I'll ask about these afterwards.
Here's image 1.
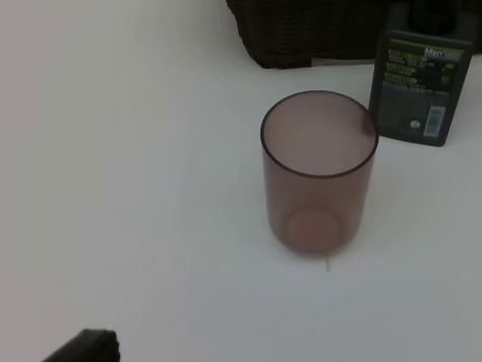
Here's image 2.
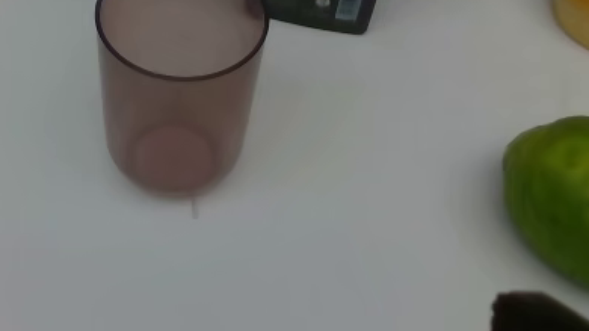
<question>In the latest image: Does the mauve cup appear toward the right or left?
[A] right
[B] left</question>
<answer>B</answer>
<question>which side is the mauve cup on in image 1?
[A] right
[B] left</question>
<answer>A</answer>
